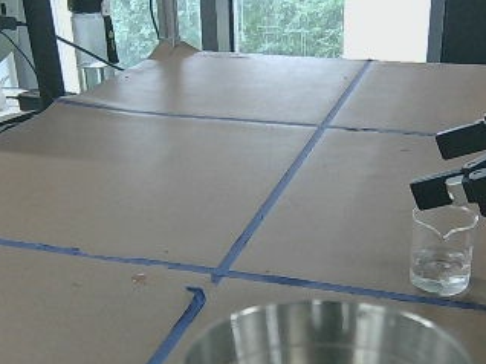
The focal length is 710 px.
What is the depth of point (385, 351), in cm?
21.8
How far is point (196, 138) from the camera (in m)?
0.899
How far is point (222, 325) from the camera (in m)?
0.214
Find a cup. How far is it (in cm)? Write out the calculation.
Position in the image: (443, 230)
Edge pixels: (412, 248), (471, 252)
Apparent size = √((471 - 412)² + (252 - 248)²) = 59 px
Physical size ≈ 4.4 cm
Depth = focal length × physical size / apparent size = 710 × 4.4 / 59 = 52.9 cm
